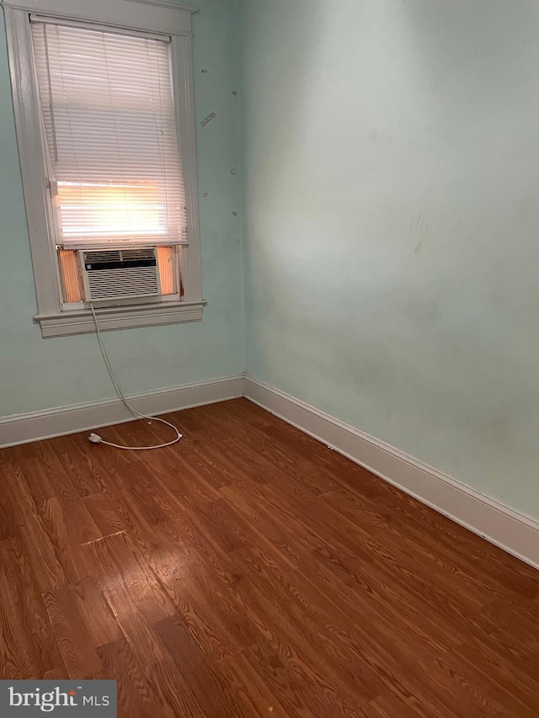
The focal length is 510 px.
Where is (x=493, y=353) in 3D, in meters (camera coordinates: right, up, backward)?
(0.86, 0.02, -1.94)

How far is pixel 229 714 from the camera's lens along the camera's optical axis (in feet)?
4.43

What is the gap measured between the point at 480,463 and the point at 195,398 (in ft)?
6.49

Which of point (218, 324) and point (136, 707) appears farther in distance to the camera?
point (218, 324)

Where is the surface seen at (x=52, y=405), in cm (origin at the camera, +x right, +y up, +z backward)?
(-128, -27, -300)

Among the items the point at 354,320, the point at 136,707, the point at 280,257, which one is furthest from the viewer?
the point at 280,257

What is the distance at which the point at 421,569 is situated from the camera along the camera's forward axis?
6.21 ft

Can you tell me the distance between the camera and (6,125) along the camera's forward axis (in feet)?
8.51

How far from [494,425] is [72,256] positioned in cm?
239

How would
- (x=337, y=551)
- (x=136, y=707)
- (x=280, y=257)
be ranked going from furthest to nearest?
(x=280, y=257), (x=337, y=551), (x=136, y=707)

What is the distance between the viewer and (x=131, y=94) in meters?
2.88

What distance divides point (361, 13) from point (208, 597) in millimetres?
2485

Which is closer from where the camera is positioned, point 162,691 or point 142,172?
point 162,691

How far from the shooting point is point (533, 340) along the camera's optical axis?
70.7 inches

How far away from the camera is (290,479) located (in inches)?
99.6

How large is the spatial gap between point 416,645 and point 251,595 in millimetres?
558

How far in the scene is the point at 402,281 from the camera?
228 cm

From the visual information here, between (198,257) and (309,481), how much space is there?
1.64 m

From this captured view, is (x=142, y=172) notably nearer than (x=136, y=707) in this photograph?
No

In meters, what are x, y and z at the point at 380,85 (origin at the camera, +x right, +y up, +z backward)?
(0.49, 1.20, -2.23)

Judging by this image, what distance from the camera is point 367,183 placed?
7.81ft

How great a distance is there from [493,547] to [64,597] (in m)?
1.62

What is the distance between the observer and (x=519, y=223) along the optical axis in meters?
1.78
